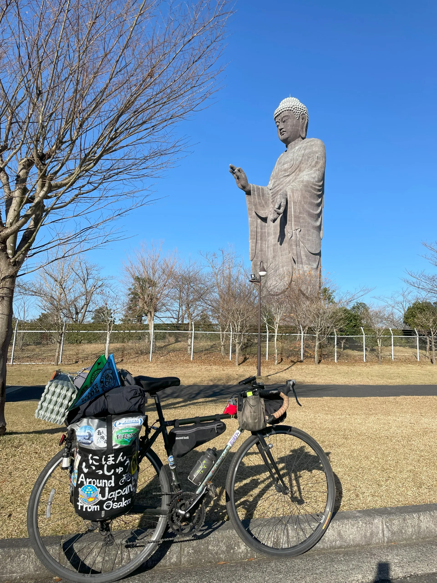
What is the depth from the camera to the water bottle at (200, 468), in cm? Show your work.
Opposite edges: (215, 448), (192, 482)
True size across the line of sight ≈ 25.2 cm
Size in the image = sqrt((215 - 192)^2 + (482 - 448)^2) = 41 px
Focal length ≈ 410 px
Depth = focal length * true size / size in the image = 410 * 25.2 / 41 = 252.0 cm
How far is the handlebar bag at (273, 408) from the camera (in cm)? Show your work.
Opposite edges: (275, 399), (275, 424)
True size across the line of sight ≈ 15.9 cm
Size in the image = 424 - 399 = 25 px
Depth = focal length * true size / size in the image = 410 * 15.9 / 25 = 260.8 cm
